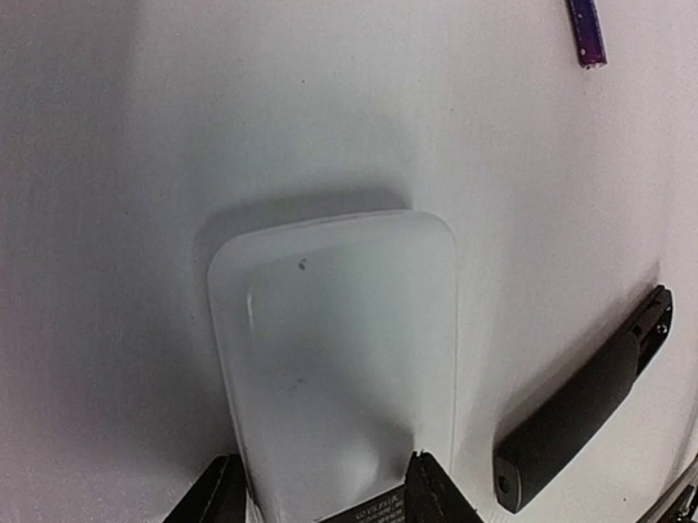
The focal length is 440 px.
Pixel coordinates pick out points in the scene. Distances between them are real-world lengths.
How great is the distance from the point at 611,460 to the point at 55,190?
1.001 ft

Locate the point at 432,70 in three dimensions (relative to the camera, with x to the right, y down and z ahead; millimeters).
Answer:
(22, -50, 106)

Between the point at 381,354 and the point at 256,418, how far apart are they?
29 millimetres

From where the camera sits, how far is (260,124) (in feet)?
0.282

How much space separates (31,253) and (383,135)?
0.081 metres

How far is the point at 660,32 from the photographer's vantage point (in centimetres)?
18.6

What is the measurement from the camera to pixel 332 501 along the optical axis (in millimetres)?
89

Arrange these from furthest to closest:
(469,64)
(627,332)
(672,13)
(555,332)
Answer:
(672,13) > (627,332) > (555,332) > (469,64)

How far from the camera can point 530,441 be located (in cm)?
14.3

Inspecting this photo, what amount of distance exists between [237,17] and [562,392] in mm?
171

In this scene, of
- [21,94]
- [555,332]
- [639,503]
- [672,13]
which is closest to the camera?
[21,94]

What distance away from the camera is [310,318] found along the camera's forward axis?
81 millimetres

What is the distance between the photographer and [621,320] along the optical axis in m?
0.188

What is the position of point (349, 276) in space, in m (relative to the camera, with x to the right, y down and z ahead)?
(0.000, 0.003, 0.084)

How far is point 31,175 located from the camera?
2.54 inches

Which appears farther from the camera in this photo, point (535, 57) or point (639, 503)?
point (639, 503)

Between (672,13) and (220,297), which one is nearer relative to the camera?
(220,297)

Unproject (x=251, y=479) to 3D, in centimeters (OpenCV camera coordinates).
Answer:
(-2.0, 4.7, 8.5)

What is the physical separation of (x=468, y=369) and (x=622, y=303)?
0.112 m

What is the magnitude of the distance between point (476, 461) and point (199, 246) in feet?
0.401

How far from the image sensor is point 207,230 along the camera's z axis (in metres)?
0.084

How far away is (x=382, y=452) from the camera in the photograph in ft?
0.309
